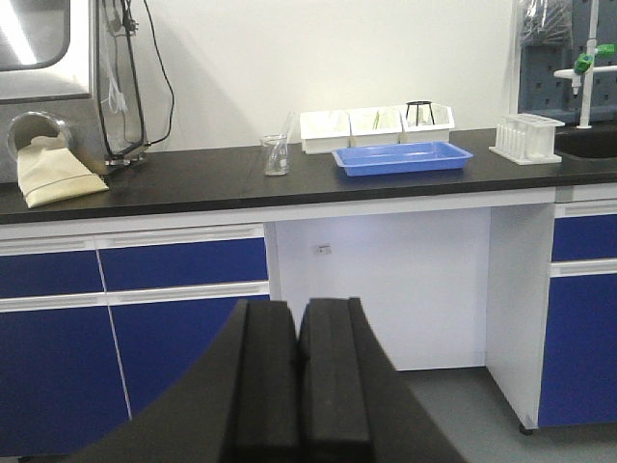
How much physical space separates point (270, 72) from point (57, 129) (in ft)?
2.51

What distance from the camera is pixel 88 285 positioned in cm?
113.1

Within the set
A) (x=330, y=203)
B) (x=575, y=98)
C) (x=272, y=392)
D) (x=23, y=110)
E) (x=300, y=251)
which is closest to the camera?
(x=272, y=392)

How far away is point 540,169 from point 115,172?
1151 mm

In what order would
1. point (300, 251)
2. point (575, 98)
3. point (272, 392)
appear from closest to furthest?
point (272, 392)
point (300, 251)
point (575, 98)

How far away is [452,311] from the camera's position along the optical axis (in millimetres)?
1530

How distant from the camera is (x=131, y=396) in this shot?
120.9 centimetres

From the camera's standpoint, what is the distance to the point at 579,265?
1103mm

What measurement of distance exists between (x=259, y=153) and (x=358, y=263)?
19.13 inches

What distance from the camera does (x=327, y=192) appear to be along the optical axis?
1048 mm

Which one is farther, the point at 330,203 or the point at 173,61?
the point at 173,61

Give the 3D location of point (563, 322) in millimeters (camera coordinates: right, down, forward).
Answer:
(653, 263, 1144)

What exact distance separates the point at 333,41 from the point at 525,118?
0.72 metres

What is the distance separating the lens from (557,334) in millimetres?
1154

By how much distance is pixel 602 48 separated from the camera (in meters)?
1.46

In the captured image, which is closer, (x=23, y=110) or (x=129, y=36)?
(x=23, y=110)

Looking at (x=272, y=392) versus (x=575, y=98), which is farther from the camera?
(x=575, y=98)

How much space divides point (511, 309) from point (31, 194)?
126.9cm

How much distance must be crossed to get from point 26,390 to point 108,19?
105.4 cm

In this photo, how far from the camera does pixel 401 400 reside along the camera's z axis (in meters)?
0.08

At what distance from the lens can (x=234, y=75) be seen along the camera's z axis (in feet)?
5.55

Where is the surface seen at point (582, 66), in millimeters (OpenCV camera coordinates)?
(814, -409, 1326)

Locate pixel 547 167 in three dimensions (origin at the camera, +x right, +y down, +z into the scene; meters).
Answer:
(0.596, -0.106, 1.110)
